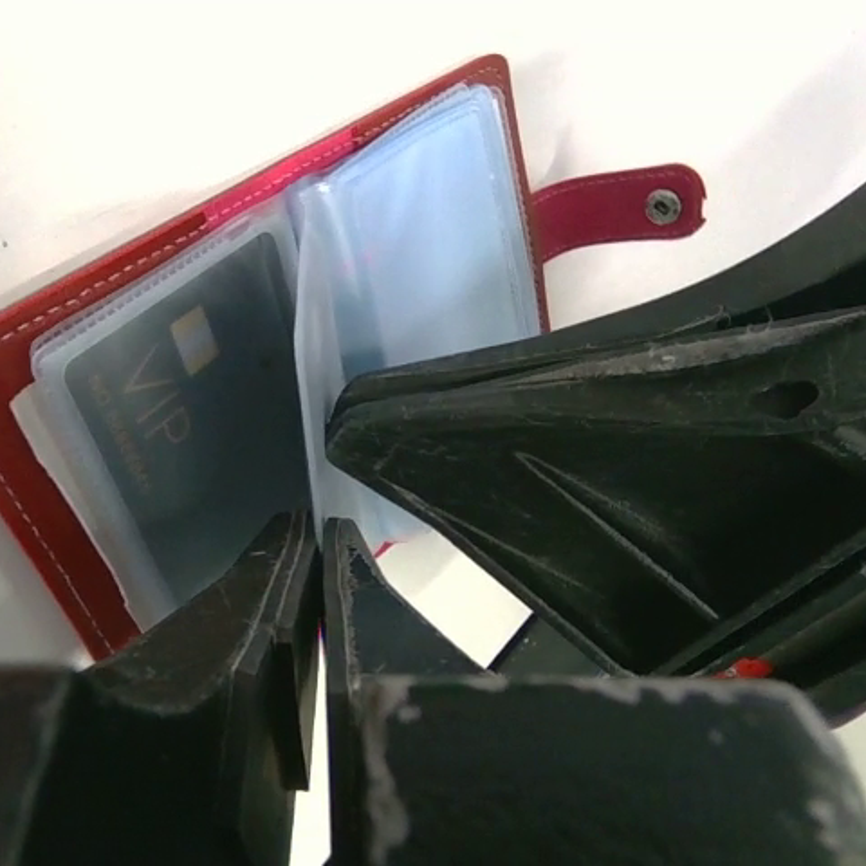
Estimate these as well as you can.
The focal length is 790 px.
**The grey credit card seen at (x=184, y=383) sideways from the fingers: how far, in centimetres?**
left by 2.6 centimetres

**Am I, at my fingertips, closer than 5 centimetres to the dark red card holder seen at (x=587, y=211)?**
no

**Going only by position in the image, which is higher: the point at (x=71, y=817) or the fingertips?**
the fingertips

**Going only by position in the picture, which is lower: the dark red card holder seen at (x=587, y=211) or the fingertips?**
the fingertips

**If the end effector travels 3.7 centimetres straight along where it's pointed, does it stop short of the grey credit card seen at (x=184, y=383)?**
no

